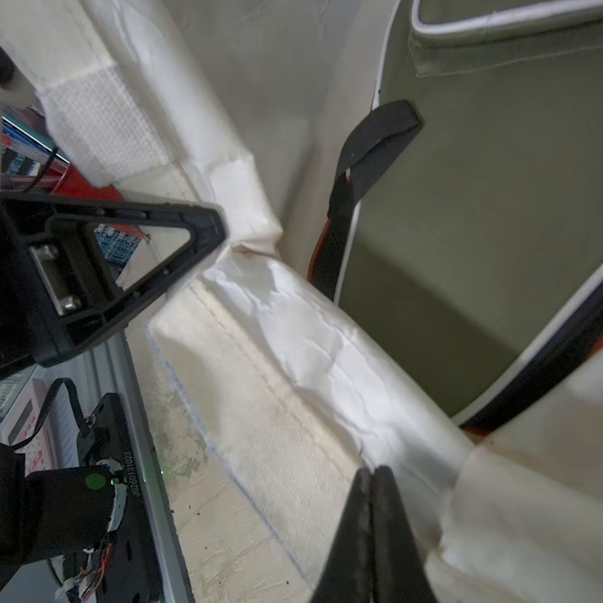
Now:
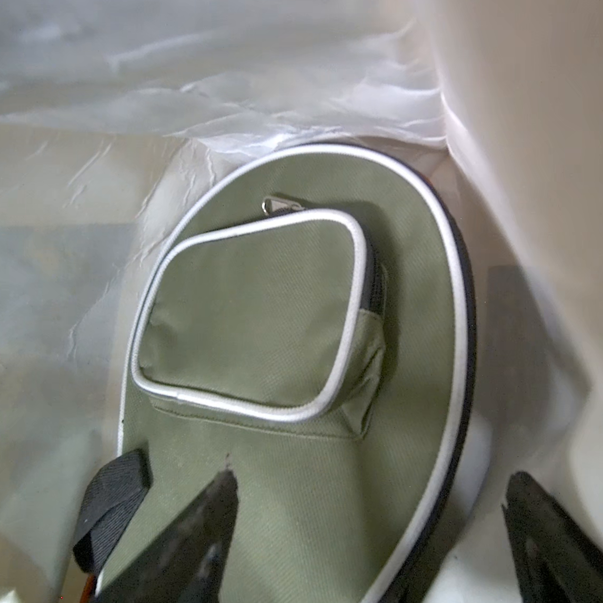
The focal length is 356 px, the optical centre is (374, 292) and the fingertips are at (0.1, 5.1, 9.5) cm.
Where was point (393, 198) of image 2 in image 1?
out of view
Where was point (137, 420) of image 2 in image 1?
[396, 88]
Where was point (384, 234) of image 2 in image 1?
out of view
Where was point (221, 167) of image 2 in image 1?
out of view
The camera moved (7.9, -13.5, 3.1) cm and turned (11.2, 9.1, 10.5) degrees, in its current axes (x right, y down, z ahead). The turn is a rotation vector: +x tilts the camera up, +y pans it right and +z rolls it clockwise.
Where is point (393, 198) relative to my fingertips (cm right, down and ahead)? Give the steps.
Match in image 1: out of view, so can't triangulate
Estimated depth ≈ 14.1 cm
Right of the camera ≈ 0.7 cm
Down from the camera ≈ -3.5 cm
Offset = (right, down, depth) − fingertips = (0.7, -3.5, 14.1) − (0.1, 5.1, 9.5) = (0.6, -8.6, 4.6) cm
Between the fingers? no
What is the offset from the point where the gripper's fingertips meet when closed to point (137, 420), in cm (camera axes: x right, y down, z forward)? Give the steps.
Match in image 1: (396, 88)
Lens distortion: small, but non-square pixels can throw off triangulation
Estimated depth ≈ 18.7 cm
Right of the camera ≈ -12.5 cm
Down from the camera ≈ 6.3 cm
Offset = (right, down, depth) − fingertips = (-12.5, 6.3, 18.7) − (0.1, 5.1, 9.5) = (-12.6, 1.2, 9.2) cm
Between the fingers? no
